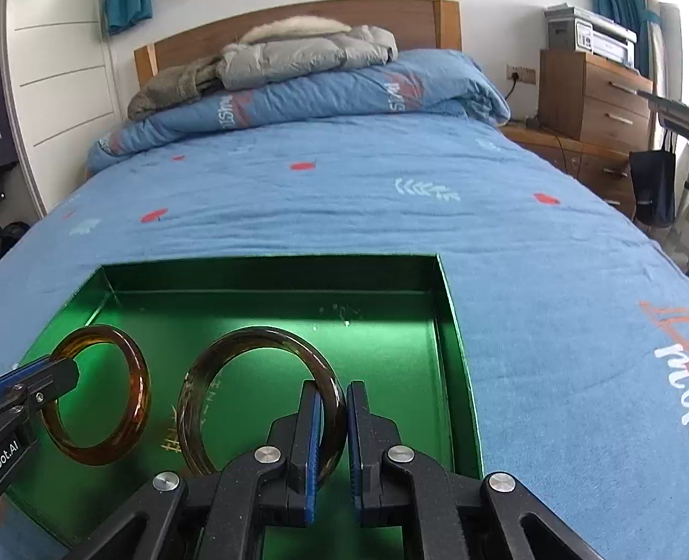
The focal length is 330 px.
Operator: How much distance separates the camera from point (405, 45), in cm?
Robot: approximately 119.3 centimetres
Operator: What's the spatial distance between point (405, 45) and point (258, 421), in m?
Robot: approximately 1.571 metres
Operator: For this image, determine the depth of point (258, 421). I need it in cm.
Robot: approximately 16.2 centimetres
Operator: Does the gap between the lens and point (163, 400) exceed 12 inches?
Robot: no
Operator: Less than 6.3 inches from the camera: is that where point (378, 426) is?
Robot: yes
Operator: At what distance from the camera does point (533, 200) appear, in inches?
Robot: approximately 15.6 inches
